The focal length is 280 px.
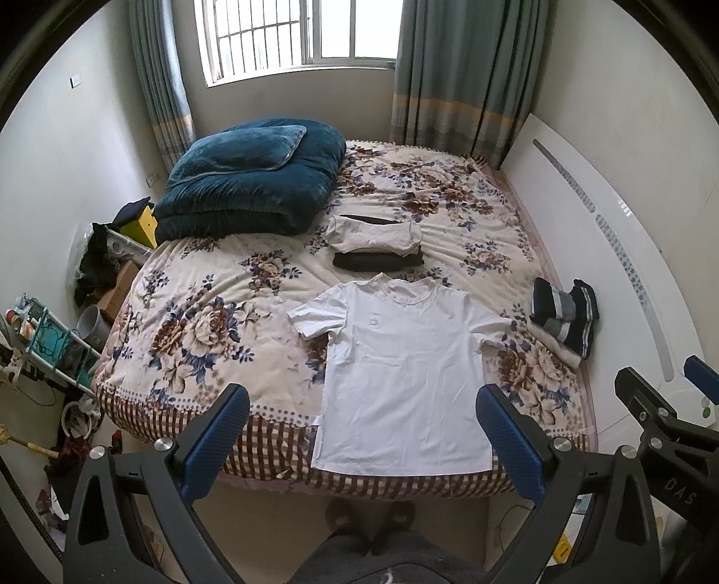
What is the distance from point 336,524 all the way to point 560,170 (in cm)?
197.1

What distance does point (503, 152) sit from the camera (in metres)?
1.58

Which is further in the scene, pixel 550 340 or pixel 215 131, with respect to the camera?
pixel 215 131

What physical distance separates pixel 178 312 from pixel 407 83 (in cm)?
179.6

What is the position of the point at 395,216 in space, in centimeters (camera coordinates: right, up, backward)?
(13.6, 38.4, -115.6)

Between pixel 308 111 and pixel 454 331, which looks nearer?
pixel 454 331

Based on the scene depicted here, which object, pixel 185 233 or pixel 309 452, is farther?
pixel 185 233

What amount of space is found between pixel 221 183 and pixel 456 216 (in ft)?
3.49

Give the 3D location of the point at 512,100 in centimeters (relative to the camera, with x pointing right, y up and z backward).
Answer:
(98.1, 135.0, -124.6)

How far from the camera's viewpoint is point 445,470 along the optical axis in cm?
61.9

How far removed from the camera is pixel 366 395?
2.399ft

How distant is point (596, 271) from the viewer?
2.718 ft

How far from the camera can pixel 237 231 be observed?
1.06m

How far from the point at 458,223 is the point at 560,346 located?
692 millimetres

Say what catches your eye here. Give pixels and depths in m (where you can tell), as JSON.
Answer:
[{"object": "folded cream garment", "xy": [373, 234], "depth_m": 0.971}, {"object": "floral bedspread", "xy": [202, 324], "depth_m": 0.811}, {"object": "white headboard", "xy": [598, 252], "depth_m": 0.824}, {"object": "white T-shirt", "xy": [405, 373], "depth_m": 0.776}, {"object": "rack", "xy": [50, 333]}]

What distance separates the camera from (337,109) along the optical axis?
1605 millimetres

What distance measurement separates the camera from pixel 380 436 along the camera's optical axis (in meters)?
0.67

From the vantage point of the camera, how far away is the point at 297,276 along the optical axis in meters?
0.96
